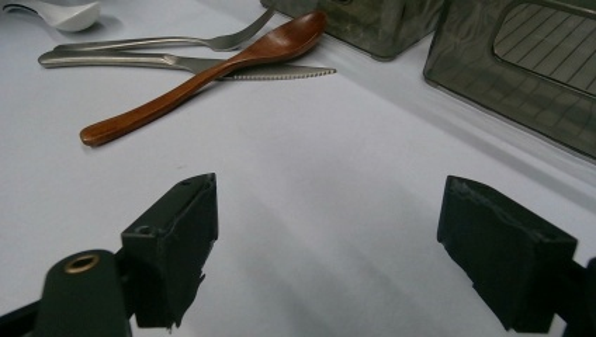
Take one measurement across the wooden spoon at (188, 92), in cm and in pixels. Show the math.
Actual span ≈ 17.7 cm
Edges: (89, 145), (325, 21)
Span in pixels = √((325 − 89)² + (145 − 21)²) = 267 px
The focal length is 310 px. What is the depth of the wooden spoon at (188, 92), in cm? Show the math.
Depth = focal length × actual span ÷ span in pixels = 310 × 17.7 ÷ 267 = 20.6 cm
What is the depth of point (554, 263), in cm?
6.2
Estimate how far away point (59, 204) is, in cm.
15.7
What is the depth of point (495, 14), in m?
0.149
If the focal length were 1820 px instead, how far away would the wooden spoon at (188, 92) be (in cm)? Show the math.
Depth = focal length × actual span ÷ span in pixels = 1820 × 17.7 ÷ 267 = 120.7 cm
